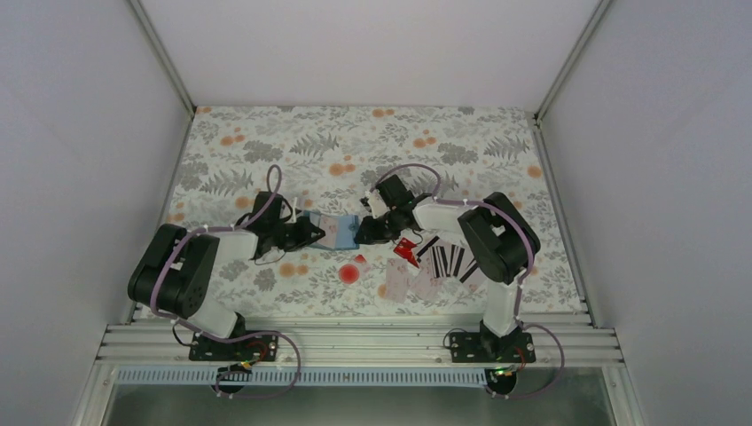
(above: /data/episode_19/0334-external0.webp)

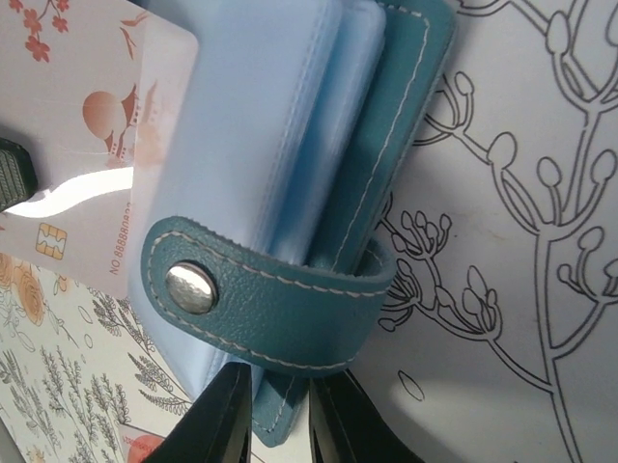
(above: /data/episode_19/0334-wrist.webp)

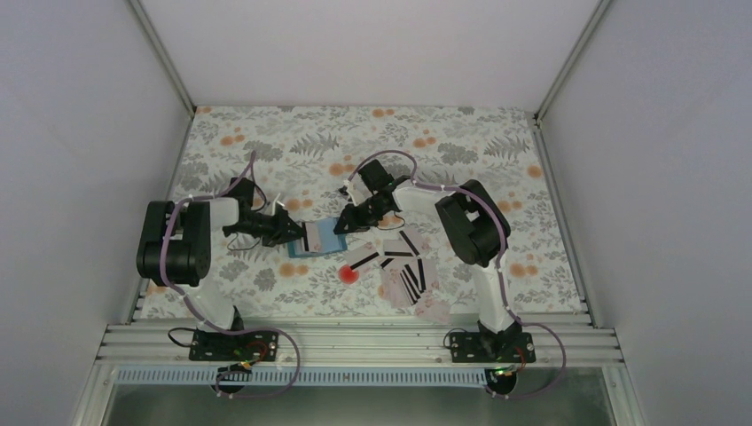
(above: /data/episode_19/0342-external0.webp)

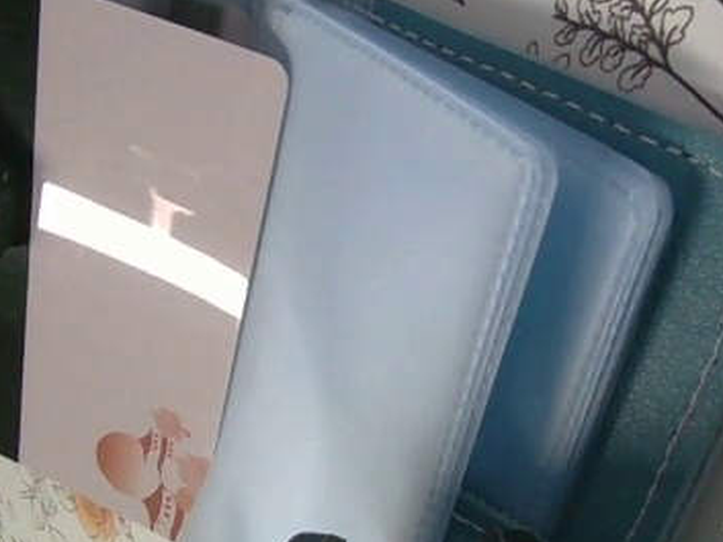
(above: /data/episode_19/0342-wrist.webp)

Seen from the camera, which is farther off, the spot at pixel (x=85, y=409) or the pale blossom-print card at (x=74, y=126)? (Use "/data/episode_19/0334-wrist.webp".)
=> The spot at pixel (x=85, y=409).
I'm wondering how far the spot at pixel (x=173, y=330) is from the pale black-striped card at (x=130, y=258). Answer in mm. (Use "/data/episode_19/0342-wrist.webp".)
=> 12 millimetres.
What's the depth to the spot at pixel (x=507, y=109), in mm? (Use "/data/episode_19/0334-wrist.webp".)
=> 69 millimetres.
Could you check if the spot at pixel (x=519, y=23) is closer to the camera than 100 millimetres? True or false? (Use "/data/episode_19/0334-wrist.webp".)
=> True.
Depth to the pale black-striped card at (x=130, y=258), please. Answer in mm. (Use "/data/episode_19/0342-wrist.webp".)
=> 128 millimetres.
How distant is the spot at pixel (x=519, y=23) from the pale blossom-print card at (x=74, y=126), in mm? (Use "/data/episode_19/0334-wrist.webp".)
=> 104 millimetres.
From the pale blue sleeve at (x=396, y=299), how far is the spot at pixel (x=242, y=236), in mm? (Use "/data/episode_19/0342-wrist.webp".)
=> 30 millimetres.
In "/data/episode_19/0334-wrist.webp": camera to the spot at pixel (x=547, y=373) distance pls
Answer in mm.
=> 71 millimetres.
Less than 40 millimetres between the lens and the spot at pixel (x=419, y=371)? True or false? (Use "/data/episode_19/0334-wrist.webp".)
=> False.
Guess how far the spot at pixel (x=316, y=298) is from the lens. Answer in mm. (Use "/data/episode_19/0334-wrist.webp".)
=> 68 millimetres.
